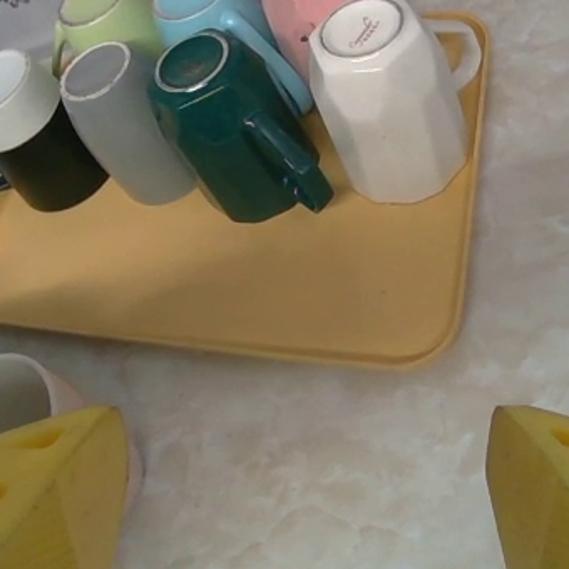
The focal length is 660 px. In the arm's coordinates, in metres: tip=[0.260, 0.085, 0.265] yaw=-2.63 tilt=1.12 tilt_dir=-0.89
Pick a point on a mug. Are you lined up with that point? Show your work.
Mug: at (2, 380)
Where the gripper would land, going straight down: below the picture
Error right in the picture ≈ -0.217 m
Error up in the picture ≈ 0.093 m
Picture right, in the arm's axes = (cos(yaw), sin(yaw)) = (cos(-2.63), sin(-2.63)) = (-0.872, -0.490)
Picture up, in the arm's axes = (-sin(yaw), cos(yaw)) = (0.490, -0.872)
Move = error right × picture right + error up × picture up = -0.217 × (-0.872, -0.490) + 0.093 × (0.490, -0.872) = (0.235, 0.025) m
Goal = tip + move = (0.260, 0.085) + (0.235, 0.025) = (0.495, 0.110) m
Length of the move = √(0.235² + 0.025²) = 0.236 m
Lined up (within 0.02 m)? 0.236 ≥ 0.02, so no
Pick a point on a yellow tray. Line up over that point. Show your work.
Yellow tray: at (270, 283)
Where the gripper would land, going straight down: below the picture
Error right in the picture ≈ -0.110 m
Error up in the picture ≈ 0.172 m
Picture right, in the arm's axes = (cos(yaw), sin(yaw)) = (cos(-2.63), sin(-2.63)) = (-0.872, -0.490)
Picture up, in the arm's axes = (-sin(yaw), cos(yaw)) = (0.490, -0.872)
Move = error right × picture right + error up × picture up = -0.110 × (-0.872, -0.490) + 0.172 × (0.490, -0.872) = (0.180, -0.096) m
Goal = tip + move = (0.260, 0.085) + (0.180, -0.096) = (0.440, -0.011) m
Length of the move = √(0.180² + (-0.096)²) = 0.204 m
Lined up already (within 0.02 m)? 0.204 ≥ 0.02, so no
